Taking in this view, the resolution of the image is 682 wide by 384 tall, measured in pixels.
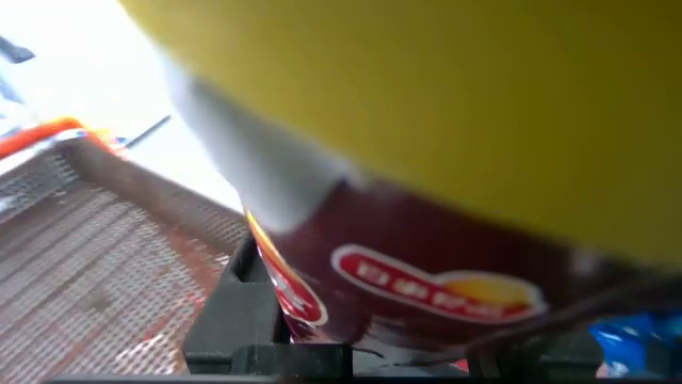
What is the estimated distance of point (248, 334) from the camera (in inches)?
2.80

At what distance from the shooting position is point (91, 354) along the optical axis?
382mm

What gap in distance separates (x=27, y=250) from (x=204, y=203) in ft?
0.821

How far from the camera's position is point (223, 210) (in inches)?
17.01

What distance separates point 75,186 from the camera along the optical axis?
513 millimetres

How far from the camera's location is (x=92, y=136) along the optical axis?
498 millimetres

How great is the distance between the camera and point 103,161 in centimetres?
50.0

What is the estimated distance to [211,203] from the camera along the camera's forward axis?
435mm

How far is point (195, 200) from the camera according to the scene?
0.449 metres

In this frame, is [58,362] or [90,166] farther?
[90,166]

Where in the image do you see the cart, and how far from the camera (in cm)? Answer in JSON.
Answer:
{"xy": [86, 266], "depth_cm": 44.9}

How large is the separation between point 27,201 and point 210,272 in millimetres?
288

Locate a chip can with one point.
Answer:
(427, 266)

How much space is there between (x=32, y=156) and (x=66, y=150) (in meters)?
0.038

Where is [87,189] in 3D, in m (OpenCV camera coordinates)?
(-0.381, -0.012, 0.514)

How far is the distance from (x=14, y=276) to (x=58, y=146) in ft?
0.594

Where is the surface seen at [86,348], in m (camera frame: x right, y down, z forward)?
(-0.289, 0.170, 0.387)
